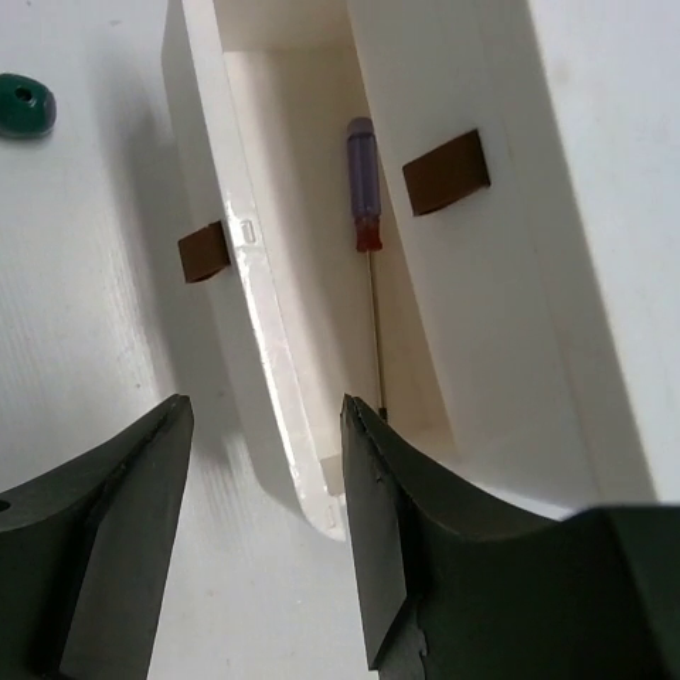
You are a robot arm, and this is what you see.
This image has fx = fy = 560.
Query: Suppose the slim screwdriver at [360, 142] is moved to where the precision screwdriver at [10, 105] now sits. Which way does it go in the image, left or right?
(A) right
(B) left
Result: B
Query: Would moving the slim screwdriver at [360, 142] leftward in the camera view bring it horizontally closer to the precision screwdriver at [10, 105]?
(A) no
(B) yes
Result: B
